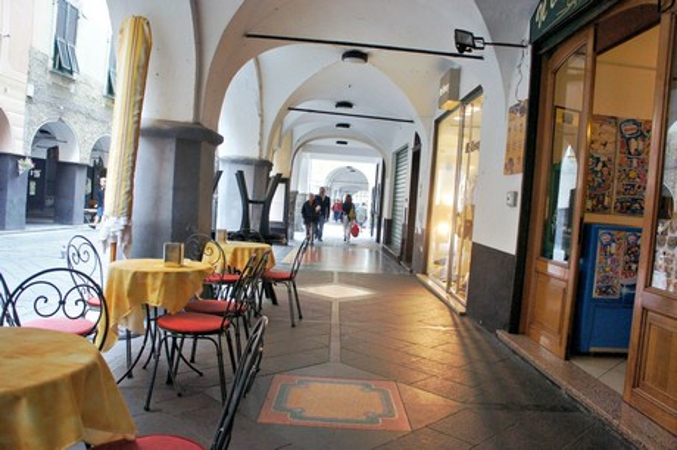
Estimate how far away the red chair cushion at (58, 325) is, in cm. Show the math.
Edge pixels: (24, 322), (91, 332)
Actual span ≈ 38.3 cm
Span in pixels = √((91 − 24)² + (332 − 322)²) = 68 px
Focal length ≈ 510 px
Distance = focal length × actual span / span in pixels = 510 × 38.3 / 68 = 287.2 cm
